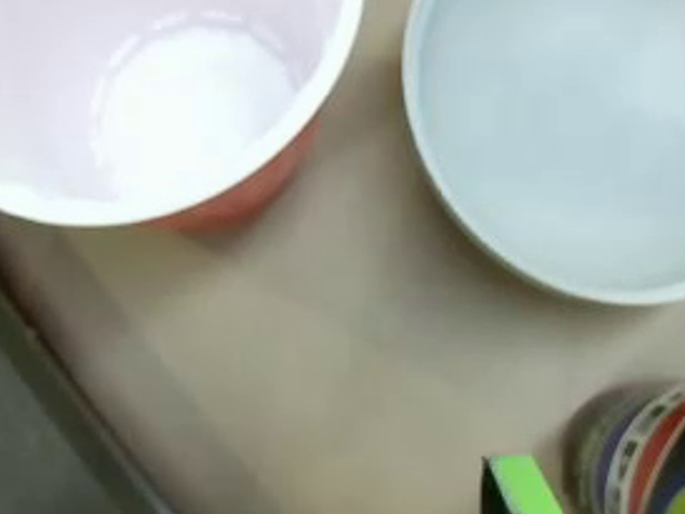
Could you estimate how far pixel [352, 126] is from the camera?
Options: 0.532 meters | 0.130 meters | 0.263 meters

0.263 meters

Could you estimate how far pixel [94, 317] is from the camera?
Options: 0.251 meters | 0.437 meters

0.251 meters

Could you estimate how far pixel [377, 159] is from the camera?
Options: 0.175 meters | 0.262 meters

0.262 meters

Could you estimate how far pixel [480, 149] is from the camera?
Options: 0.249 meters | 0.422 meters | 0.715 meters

0.249 meters

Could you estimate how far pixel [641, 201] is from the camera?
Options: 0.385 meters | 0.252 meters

0.252 meters

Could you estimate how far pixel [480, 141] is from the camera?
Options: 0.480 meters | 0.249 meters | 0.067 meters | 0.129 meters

0.249 meters

